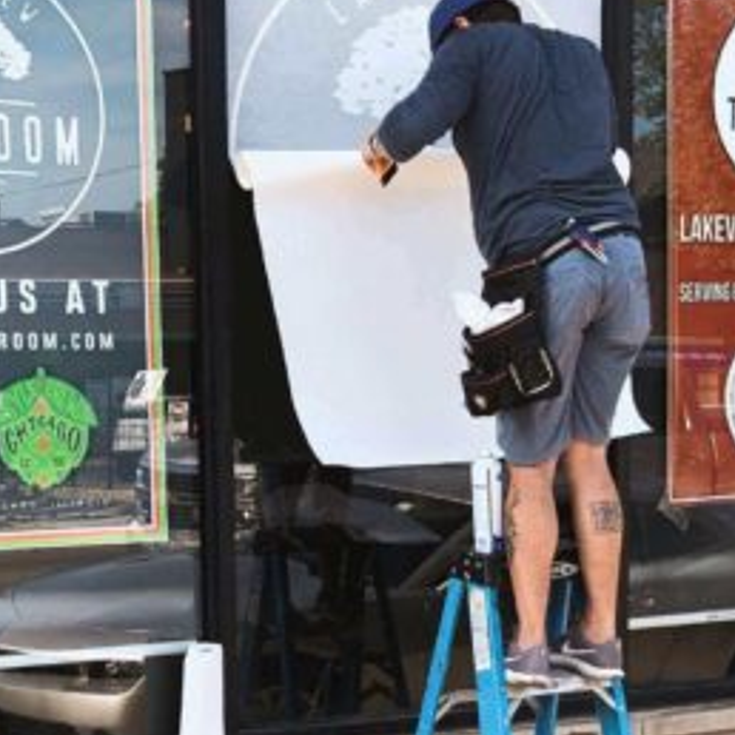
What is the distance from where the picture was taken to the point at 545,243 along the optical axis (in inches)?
136

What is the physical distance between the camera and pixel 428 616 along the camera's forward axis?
4127 mm

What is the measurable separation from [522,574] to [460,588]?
16 centimetres

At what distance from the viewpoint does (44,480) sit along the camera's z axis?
3605 millimetres

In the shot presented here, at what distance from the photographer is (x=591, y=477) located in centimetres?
369

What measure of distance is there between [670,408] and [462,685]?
1.07 metres

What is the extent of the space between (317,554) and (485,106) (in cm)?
133

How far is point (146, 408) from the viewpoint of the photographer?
3718 millimetres

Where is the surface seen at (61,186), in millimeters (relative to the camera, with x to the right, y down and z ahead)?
(-786, -464, 3597)

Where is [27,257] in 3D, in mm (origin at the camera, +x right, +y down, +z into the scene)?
(-864, -278, 3552)

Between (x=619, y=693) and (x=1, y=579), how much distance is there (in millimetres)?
1568

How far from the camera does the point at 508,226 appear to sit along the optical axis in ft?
11.5

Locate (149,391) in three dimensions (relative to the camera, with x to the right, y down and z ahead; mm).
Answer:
(-576, 64, 3718)

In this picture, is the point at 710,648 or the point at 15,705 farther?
the point at 710,648

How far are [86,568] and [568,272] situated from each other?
1438 millimetres

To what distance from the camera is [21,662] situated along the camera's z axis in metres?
3.60

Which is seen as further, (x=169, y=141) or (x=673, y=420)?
(x=673, y=420)

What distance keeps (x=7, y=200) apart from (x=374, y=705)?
1724mm

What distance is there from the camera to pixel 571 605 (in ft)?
13.0

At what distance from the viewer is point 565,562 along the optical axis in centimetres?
396
